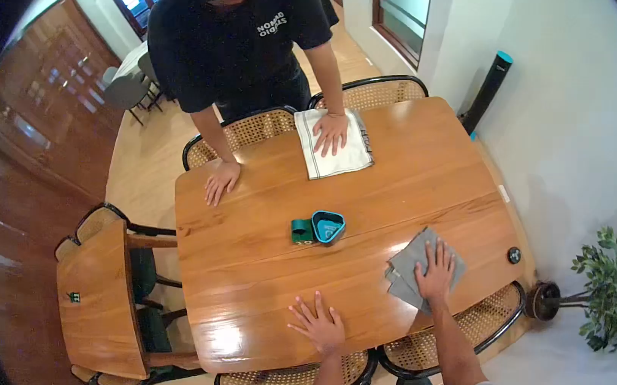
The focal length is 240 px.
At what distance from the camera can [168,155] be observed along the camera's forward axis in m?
1.98

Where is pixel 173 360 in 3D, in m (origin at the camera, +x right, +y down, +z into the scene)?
(-0.771, 0.901, 0.878)

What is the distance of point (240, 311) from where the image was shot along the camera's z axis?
0.64 m

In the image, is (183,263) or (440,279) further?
(183,263)

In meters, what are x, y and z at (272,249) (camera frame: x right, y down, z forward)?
(-0.110, 0.173, 0.692)

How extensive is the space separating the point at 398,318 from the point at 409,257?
0.597 ft

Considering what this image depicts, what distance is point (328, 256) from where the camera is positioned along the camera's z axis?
659 millimetres

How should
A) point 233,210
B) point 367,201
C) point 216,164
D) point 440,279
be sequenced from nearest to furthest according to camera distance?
point 440,279, point 367,201, point 233,210, point 216,164

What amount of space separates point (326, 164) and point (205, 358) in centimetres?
81.1

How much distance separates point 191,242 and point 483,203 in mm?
1027

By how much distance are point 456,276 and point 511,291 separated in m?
0.26

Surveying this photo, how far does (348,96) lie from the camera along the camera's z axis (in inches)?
34.47

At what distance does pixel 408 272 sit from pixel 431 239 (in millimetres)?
124

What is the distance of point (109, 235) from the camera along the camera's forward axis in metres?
0.80

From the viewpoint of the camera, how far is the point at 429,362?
46.2 centimetres

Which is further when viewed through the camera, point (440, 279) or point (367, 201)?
point (367, 201)

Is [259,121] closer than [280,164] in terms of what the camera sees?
No

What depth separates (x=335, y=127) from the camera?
80.2 cm

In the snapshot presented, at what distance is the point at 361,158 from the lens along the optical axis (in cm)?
75.5

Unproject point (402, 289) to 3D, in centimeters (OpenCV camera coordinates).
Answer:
(26.2, 27.0, 57.8)

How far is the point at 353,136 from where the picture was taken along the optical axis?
794mm

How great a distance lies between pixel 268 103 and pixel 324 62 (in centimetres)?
32.8

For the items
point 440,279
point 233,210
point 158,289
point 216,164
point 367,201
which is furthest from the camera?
point 158,289
